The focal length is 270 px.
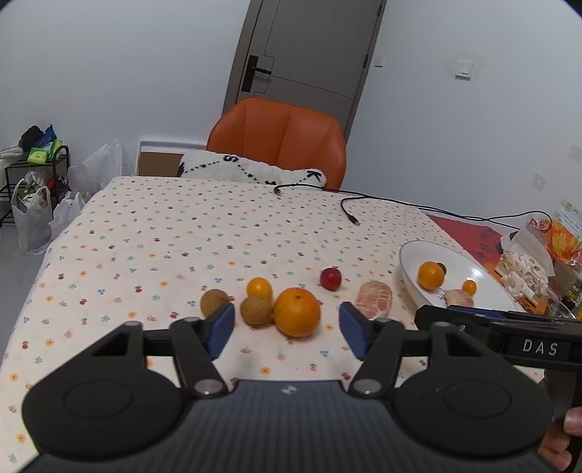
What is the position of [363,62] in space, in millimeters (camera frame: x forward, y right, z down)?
(1534, 515, -1260)

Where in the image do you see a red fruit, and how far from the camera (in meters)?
(330,278), 0.292 meters

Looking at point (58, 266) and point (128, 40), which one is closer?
point (58, 266)

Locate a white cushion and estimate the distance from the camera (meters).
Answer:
(250, 168), 0.839 meters

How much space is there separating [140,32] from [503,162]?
195.1 cm

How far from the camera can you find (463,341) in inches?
3.02

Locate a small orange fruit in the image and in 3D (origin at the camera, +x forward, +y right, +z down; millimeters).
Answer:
(259,288), at (246, -28, 42)

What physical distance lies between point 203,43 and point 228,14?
0.243 meters

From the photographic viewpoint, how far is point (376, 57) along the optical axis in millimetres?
1466

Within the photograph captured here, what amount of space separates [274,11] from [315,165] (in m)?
1.187

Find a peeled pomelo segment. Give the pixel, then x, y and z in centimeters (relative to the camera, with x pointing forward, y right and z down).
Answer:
(374, 303), at (26.7, 8.8, 6.2)

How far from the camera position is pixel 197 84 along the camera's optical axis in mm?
1351

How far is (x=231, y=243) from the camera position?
330 millimetres

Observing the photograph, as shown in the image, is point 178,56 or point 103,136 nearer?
point 178,56

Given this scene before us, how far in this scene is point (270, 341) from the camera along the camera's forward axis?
0.219 m

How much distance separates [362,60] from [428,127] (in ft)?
2.640

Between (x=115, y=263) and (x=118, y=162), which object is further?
(x=118, y=162)

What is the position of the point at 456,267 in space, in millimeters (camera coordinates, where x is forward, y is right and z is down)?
(379, 270, 39)

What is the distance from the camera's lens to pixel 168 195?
1.313ft

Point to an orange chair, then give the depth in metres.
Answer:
[278,139], 0.928 metres

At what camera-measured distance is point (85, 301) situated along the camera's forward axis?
18.9cm

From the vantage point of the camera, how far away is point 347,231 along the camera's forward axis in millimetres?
440
